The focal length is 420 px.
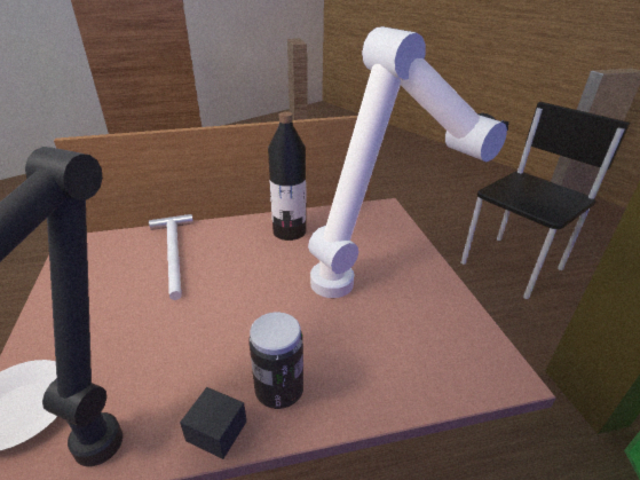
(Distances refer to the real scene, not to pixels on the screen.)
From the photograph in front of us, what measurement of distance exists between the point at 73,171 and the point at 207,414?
0.38m

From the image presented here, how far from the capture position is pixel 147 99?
78.29 inches

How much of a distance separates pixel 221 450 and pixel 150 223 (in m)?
0.67

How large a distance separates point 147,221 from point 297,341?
3.073 ft

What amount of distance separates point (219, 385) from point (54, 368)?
0.29 metres

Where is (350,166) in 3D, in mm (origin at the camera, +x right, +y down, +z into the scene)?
(57, -136, 782)

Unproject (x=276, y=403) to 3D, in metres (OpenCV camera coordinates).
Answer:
(-0.069, 0.260, 0.661)

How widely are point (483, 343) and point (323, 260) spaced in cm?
34.2

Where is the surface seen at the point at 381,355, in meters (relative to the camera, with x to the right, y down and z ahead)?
(0.113, 0.212, 0.769)

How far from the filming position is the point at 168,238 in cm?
102.7

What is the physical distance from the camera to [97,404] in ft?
1.83

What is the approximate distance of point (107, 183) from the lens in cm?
125.4

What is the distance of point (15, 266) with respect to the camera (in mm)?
2367

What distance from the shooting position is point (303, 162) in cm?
97.5

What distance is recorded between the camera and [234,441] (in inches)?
24.63

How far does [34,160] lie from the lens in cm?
44.9

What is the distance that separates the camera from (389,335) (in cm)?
81.1
